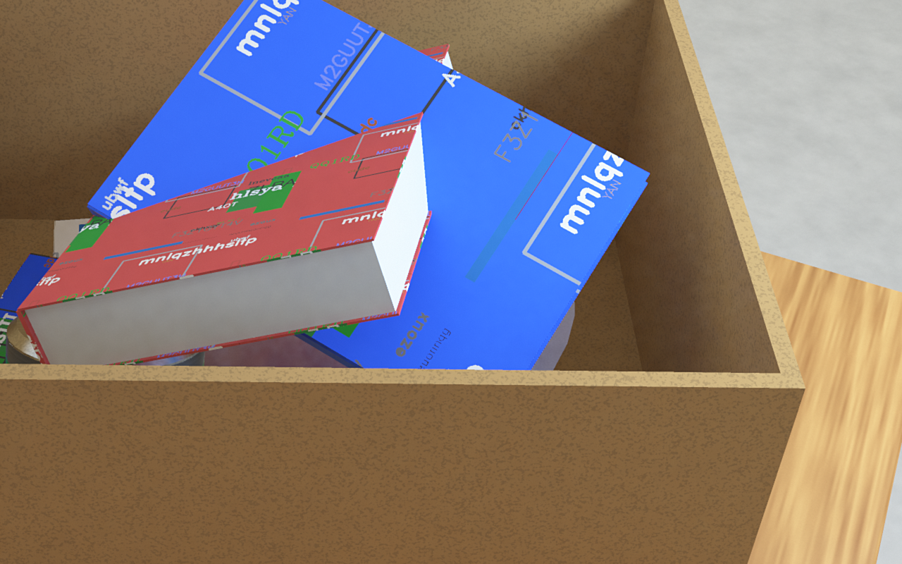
From where the camera stands, is the book at 480,171 or the point at 165,482 closer? Answer: point at 165,482
which of the point at 676,218 and the point at 56,541 does the camera see from farther away Answer: point at 676,218
Distance of the point at 693,207 from the lens? I need it in mm. Answer: 632
how far apart the book at 480,171 and the point at 319,392
I need it in mm. Answer: 154
What's the camera depth reading for the point at 413,57? I need it in mm. Answer: 621
